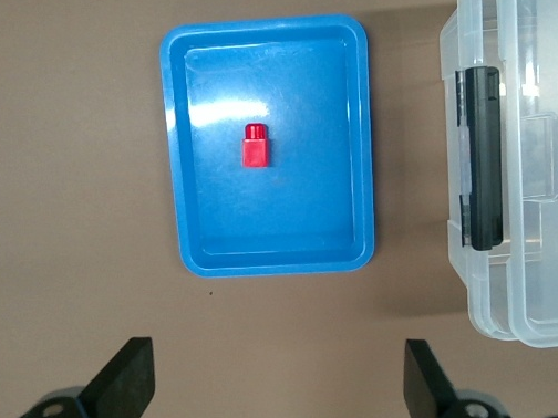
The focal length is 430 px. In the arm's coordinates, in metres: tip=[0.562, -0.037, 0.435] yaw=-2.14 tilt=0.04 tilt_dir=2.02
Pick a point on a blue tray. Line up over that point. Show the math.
Blue tray: pixel (296, 215)
Going straight down, the gripper lands at: (305, 208)
Gap right in the picture ≈ -0.013 m
Gap up in the picture ≈ -0.009 m
Picture right, in the arm's axes = (cos(yaw), sin(yaw)) = (cos(-2.14), sin(-2.14)) = (-0.539, -0.842)
Picture up, in the arm's axes = (-sin(yaw), cos(yaw)) = (0.842, -0.539)
Move = gap right × picture right + gap up × picture up = -0.013 × (-0.539, -0.842) + (-0.009) × (0.842, -0.539) = (-0.001, 0.016) m
Target = tip + move = (0.562, -0.037) + (-0.001, 0.016) = (0.561, -0.021) m
Length of the move = √((-0.001)² + 0.016²) = 0.016 m
Lined up before moving (within 0.02 m)? 0.016 < 0.02, so yes
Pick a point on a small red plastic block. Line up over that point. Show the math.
Small red plastic block: pixel (256, 132)
Going straight down, the gripper lands at: (305, 208)
Gap right in the picture ≈ -0.061 m
Gap up in the picture ≈ 0.106 m
Picture right, in the arm's axes = (cos(yaw), sin(yaw)) = (cos(-2.14), sin(-2.14)) = (-0.539, -0.842)
Picture up, in the arm's axes = (-sin(yaw), cos(yaw)) = (0.842, -0.539)
Move = gap right × picture right + gap up × picture up = -0.061 × (-0.539, -0.842) + 0.106 × (0.842, -0.539) = (0.122, -0.006) m
Target = tip + move = (0.562, -0.037) + (0.122, -0.006) = (0.684, -0.043) m
Length of the move = √(0.122² + (-0.006)²) = 0.122 m
Lined up before moving (within 0.02 m)? 0.122 ≥ 0.02, so no
